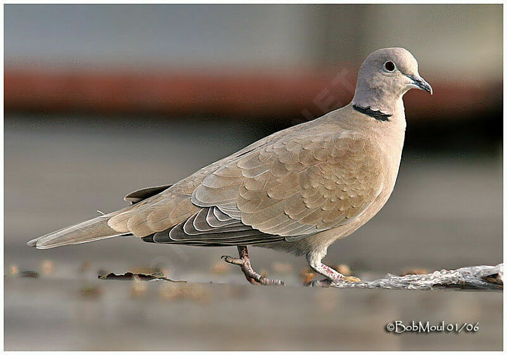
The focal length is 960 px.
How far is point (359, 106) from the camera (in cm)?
72.4
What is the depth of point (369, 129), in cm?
71.5
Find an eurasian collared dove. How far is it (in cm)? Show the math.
Pixel: (281, 181)
Opposite edges: (31, 245), (430, 92)
Size in pixels = sqrt((430 - 31)**2 + (245 - 92)**2) = 427 px
True size ~ 31.0 cm
Distance = focal length * true size / size in pixels = 960 * 31.0 / 427 = 69.7 cm
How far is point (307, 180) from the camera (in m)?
0.697
